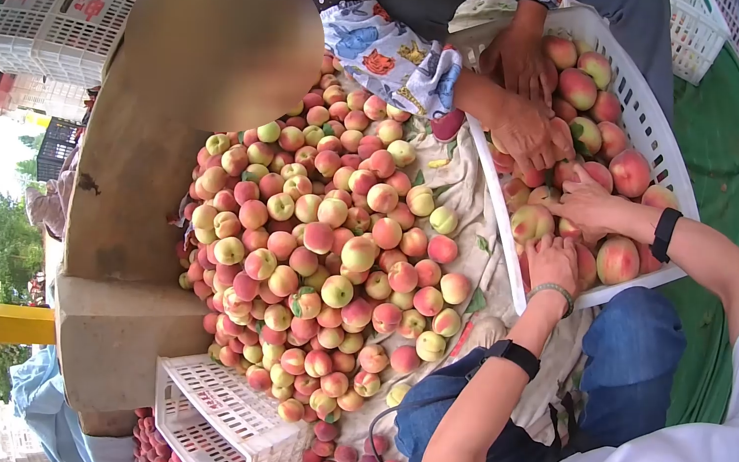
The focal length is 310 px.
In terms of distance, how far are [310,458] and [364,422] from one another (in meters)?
0.225

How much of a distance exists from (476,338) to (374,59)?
605 millimetres

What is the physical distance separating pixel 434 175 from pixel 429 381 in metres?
0.555

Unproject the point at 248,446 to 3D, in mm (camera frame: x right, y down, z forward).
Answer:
(-301, 547, 588)

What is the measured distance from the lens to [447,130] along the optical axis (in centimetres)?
76.4

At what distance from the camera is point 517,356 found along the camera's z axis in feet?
0.891

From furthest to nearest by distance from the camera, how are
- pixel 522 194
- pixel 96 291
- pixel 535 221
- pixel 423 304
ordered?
pixel 96 291
pixel 423 304
pixel 522 194
pixel 535 221

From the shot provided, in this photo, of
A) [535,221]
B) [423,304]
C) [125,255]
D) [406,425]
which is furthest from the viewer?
[125,255]

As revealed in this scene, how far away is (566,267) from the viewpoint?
33.0 centimetres

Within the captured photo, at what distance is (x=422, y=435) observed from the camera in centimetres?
28.5

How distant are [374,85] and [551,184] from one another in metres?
0.342

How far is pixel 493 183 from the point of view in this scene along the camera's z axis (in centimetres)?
41.7

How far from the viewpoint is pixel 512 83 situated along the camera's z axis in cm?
42.8

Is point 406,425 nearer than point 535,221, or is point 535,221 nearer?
point 406,425

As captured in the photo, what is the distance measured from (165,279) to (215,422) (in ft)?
2.263

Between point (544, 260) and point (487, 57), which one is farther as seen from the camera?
point (487, 57)

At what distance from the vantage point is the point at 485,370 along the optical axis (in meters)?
0.276

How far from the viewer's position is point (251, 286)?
66.4 centimetres

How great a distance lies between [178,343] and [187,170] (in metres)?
0.648

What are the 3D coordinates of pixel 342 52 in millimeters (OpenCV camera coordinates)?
(-30, -233, 349)

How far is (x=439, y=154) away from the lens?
2.565 ft

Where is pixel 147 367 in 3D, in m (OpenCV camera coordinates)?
(-0.739, 0.449, 0.746)

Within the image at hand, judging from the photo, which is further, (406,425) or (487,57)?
(487,57)
